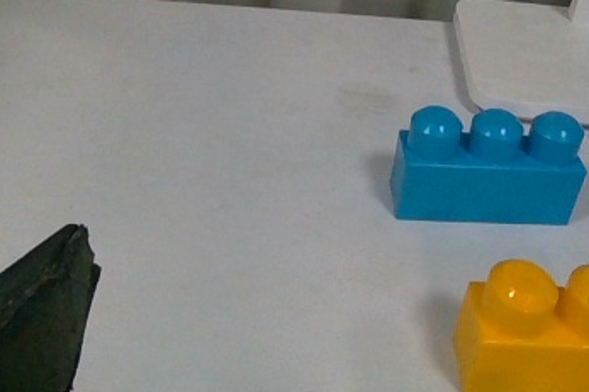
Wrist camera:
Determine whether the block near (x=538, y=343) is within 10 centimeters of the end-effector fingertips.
no
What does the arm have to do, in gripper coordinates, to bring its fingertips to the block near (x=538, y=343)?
right 7.9 centimeters, then down 13.3 centimeters, then forward 10.1 centimeters
